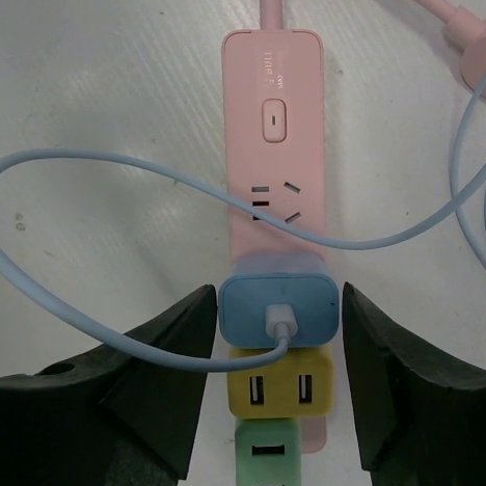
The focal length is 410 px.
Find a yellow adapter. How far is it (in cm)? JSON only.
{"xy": [294, 387], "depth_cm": 15.0}
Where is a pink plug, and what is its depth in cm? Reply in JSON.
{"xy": [481, 38], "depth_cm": 17.7}
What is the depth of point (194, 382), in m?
0.117
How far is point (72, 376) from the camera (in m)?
0.071
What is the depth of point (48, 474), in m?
0.053
